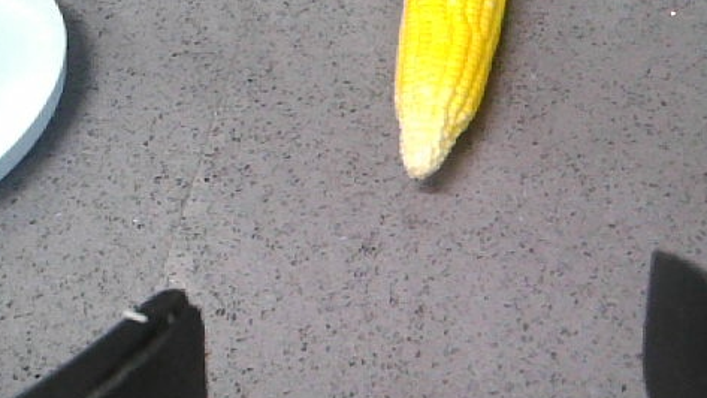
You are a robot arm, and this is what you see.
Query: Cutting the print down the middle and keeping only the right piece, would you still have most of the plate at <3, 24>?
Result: no
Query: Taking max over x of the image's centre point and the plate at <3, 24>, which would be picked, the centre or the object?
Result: the centre
